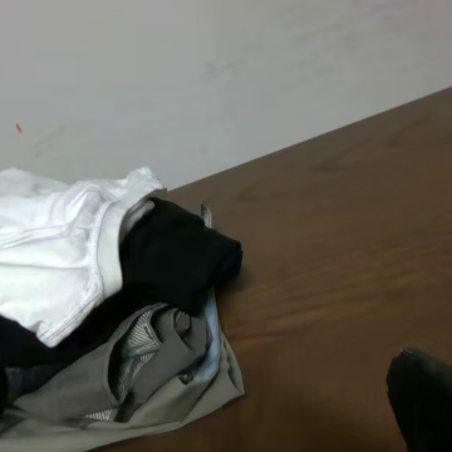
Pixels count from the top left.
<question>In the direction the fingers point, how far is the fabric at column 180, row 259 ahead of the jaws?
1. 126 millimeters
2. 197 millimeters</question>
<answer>2.</answer>
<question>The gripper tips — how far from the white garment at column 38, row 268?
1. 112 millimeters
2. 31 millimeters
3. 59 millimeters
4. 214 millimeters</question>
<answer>4.</answer>
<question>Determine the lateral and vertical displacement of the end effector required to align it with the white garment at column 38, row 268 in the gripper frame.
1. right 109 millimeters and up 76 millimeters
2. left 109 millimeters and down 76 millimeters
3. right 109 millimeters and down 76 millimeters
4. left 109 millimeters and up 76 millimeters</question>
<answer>2.</answer>
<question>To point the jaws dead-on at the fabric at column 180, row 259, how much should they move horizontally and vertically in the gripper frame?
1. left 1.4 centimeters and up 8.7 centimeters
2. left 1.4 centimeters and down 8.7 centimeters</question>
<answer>2.</answer>
